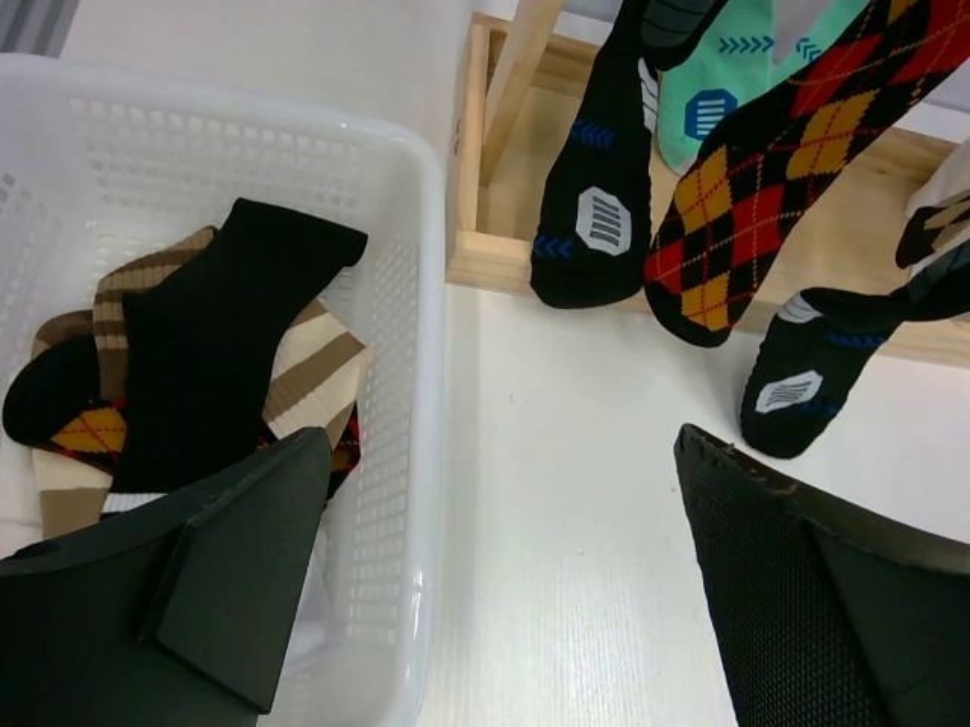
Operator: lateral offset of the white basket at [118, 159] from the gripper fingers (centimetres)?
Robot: left 23.5
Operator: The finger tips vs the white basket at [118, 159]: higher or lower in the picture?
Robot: lower
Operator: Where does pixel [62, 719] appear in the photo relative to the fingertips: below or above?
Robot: below
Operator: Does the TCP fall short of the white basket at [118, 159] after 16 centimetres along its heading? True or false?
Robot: true
